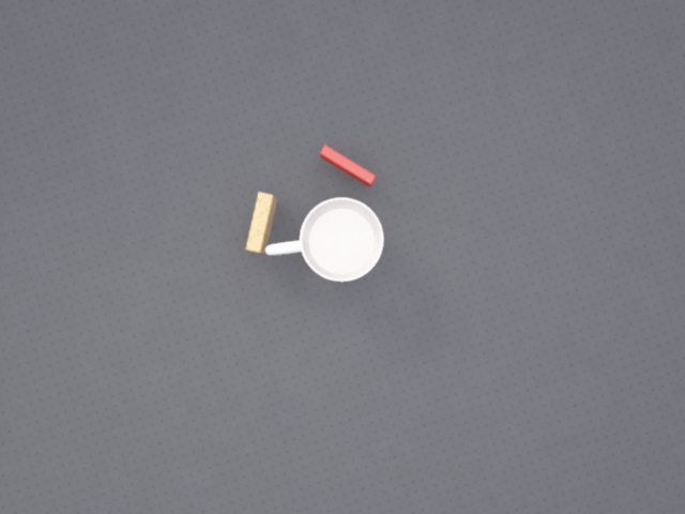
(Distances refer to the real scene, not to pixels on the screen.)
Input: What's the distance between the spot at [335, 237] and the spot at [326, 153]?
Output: 92 millimeters
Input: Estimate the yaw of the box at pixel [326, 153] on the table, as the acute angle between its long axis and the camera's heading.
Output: 58°
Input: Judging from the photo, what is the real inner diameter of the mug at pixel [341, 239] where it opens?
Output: 81 millimeters
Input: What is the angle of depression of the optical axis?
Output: 90°
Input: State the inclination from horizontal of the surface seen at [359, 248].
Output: 0°
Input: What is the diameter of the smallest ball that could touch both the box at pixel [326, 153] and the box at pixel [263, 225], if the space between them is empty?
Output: 67 millimeters
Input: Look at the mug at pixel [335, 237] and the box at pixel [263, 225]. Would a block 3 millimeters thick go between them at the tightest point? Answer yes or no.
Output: Yes
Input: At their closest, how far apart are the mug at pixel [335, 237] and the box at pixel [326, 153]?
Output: 28 millimeters
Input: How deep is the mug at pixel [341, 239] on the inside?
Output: 61 millimeters
